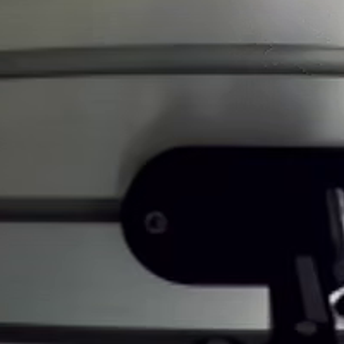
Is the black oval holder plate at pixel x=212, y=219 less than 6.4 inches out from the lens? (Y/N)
N.
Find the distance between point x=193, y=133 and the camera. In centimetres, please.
Around 21.1 centimetres.
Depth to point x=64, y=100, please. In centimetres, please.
Around 21.1 centimetres.
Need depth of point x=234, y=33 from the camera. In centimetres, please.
Around 19.9 centimetres.
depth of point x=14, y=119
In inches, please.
Around 8.4 inches.
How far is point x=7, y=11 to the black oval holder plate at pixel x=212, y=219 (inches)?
Around 3.7 inches.
